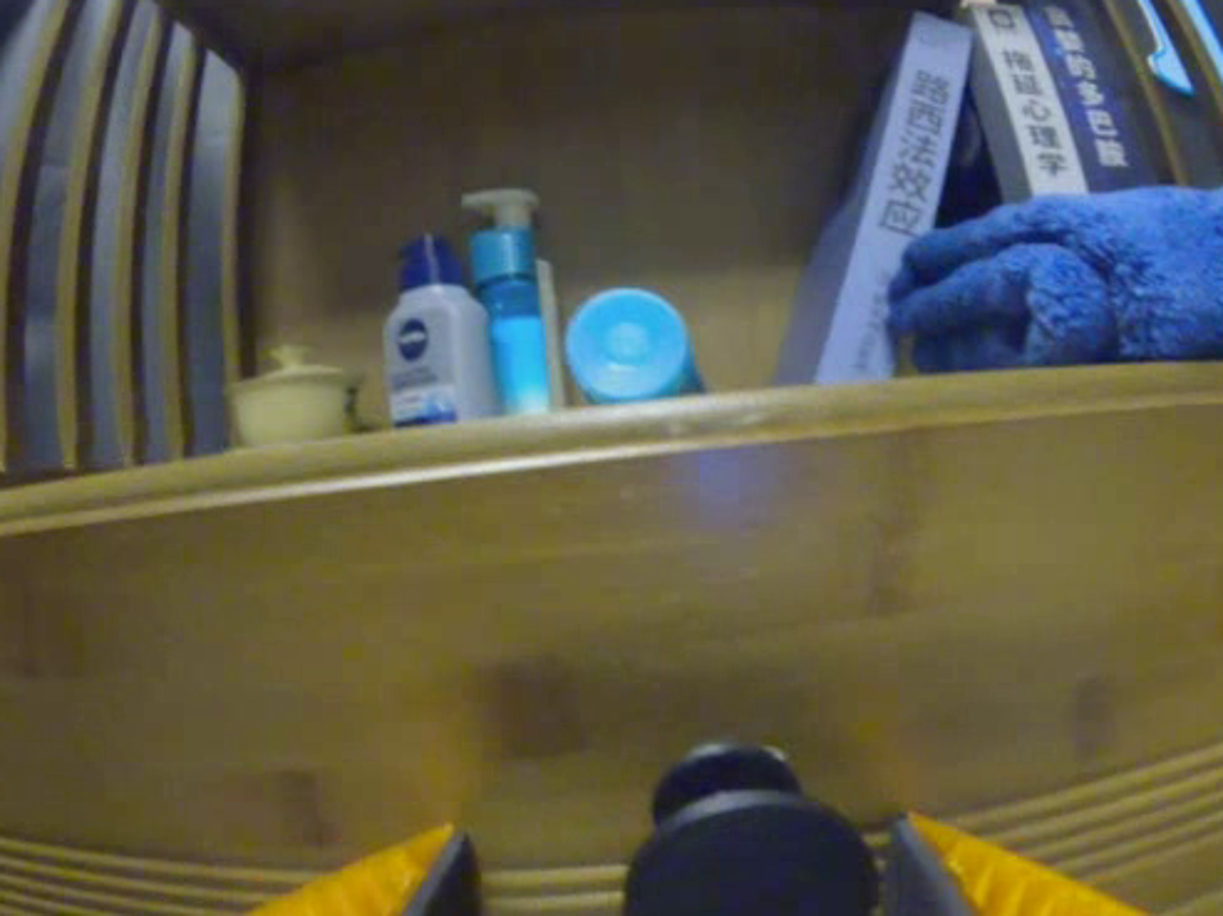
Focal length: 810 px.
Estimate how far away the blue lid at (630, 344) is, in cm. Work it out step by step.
Physical span ≈ 3.0 cm
Opposite edges: (567, 355), (687, 335)
Apparent span = √((687 − 567)² + (355 − 335)²) = 122 px
Distance from the camera = focal length × physical span ÷ apparent span = 810 × 3.0 ÷ 122 = 19.9 cm
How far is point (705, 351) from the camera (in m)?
0.494
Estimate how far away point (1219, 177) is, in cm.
27.6
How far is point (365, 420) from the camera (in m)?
0.490
